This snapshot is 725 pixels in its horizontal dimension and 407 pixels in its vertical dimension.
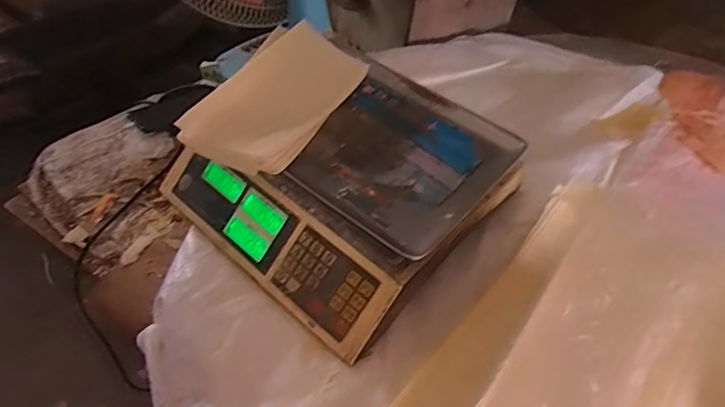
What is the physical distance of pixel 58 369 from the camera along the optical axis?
1.009 meters

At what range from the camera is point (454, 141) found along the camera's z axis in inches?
23.69

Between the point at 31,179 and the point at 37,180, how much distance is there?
0.043 ft

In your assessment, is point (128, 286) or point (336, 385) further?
point (128, 286)

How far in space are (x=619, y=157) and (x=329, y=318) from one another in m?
0.456

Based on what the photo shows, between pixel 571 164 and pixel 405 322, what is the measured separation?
12.88 inches

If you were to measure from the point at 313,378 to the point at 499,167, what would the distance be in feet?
0.997

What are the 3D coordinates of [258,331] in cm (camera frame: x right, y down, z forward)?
(-10.8, 13.3, 51.7)

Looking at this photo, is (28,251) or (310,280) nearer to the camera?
(310,280)

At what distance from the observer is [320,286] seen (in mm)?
521

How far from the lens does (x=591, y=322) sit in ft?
1.237

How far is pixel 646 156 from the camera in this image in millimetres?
678

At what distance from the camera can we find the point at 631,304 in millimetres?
372

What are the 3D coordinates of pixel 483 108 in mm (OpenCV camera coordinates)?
(185, -146, 761)

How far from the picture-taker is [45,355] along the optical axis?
3.343 ft

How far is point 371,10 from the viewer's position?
1.003m

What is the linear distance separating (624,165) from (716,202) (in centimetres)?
11.9

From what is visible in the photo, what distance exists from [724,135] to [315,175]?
62.0cm

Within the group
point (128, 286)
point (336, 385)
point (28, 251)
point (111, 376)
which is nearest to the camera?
point (336, 385)

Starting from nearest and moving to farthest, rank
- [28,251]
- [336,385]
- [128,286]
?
[336,385] < [128,286] < [28,251]

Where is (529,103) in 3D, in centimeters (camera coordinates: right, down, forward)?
(25.8, -15.5, 77.2)

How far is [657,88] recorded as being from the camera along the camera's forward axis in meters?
0.790
